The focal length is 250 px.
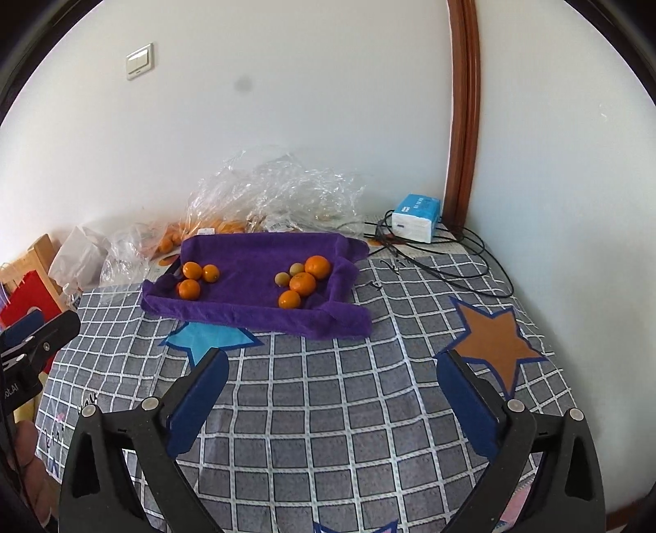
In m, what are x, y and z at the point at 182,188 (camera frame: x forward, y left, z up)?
(0.548, 0.396, 0.239)

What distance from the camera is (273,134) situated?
19.99 inches

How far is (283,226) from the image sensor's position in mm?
519

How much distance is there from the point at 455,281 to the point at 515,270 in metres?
0.173

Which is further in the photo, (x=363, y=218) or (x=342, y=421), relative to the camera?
(x=363, y=218)

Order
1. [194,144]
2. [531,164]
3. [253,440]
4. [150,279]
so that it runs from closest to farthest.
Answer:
[253,440] → [531,164] → [150,279] → [194,144]

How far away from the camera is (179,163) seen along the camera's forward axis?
1.668 ft

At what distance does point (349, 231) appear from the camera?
0.541 meters

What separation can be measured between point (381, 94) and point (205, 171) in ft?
1.531

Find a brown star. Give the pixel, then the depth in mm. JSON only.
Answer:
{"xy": [492, 340], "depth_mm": 305}

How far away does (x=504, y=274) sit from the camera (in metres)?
0.470

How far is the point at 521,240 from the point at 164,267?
0.780 metres

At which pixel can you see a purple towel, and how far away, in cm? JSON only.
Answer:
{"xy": [253, 267], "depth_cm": 45.9}

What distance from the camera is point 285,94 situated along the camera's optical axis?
454 millimetres

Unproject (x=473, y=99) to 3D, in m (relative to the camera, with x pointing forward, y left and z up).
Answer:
(0.421, -0.338, 0.434)

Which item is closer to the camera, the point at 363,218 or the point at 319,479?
the point at 319,479

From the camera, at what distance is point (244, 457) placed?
0.674ft

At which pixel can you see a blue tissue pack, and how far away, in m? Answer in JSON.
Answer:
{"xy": [416, 217], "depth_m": 0.492}

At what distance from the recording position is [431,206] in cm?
53.3

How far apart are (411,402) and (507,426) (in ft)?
0.708
